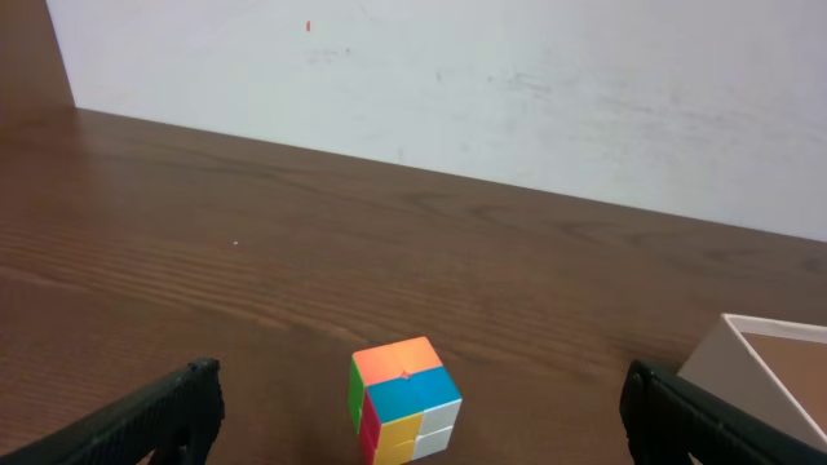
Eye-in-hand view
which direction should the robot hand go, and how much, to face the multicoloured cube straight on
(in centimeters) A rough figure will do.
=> 1 centimetre left, 11 centimetres down
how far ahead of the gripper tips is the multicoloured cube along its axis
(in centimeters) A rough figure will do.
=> about 9 centimetres
